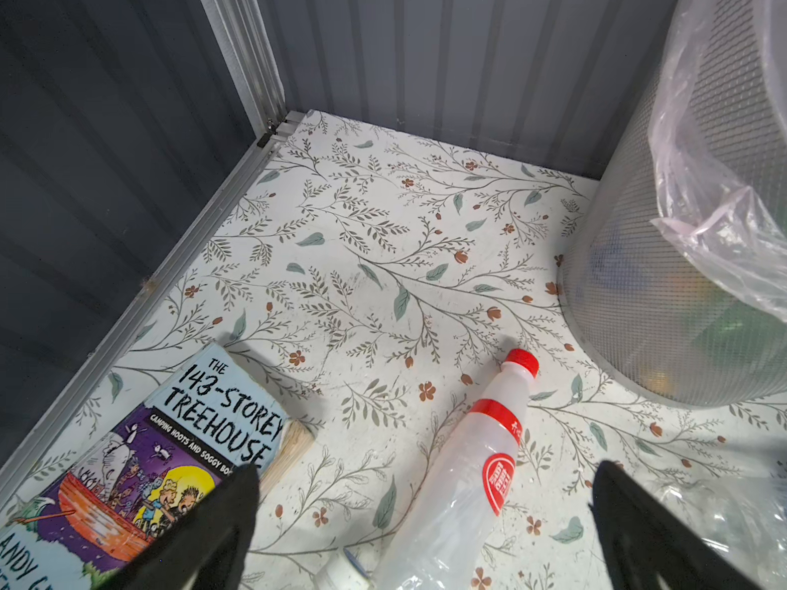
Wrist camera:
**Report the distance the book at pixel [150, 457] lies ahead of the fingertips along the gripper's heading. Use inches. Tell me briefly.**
That'd be 4.6 inches.

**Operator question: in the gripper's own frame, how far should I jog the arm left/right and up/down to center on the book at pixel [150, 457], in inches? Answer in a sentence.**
The gripper should go 8.1 inches to the left and 5.3 inches down.

